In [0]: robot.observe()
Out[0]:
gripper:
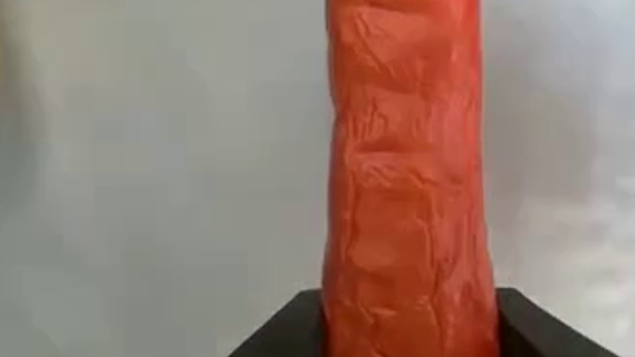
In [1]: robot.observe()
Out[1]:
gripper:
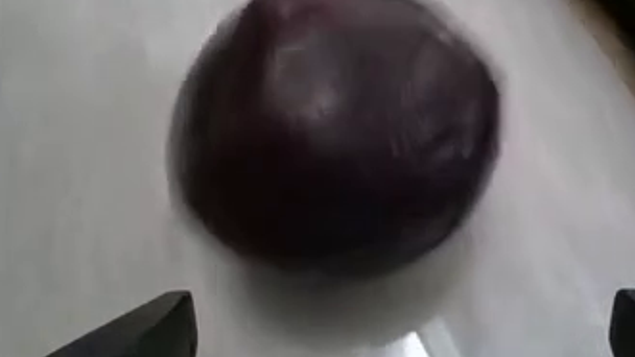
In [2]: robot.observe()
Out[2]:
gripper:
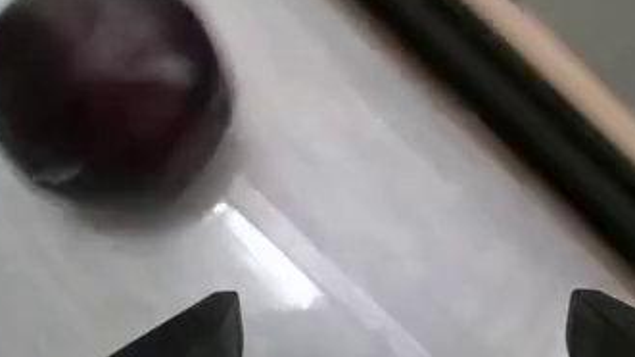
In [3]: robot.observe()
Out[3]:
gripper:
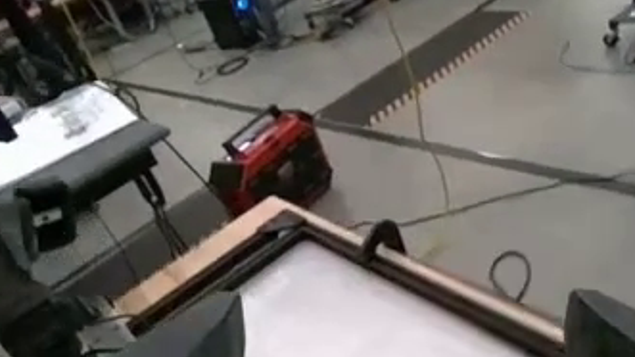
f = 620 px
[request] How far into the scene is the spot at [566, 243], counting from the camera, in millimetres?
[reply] 2157 millimetres.
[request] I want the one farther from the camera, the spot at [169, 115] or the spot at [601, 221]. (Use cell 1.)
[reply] The spot at [169, 115].
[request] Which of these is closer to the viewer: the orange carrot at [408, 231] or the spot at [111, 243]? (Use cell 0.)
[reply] The orange carrot at [408, 231].
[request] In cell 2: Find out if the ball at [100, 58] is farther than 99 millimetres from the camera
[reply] Yep.
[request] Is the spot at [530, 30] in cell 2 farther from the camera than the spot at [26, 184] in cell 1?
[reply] Yep.
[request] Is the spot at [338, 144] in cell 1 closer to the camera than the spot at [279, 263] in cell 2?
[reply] Yep.
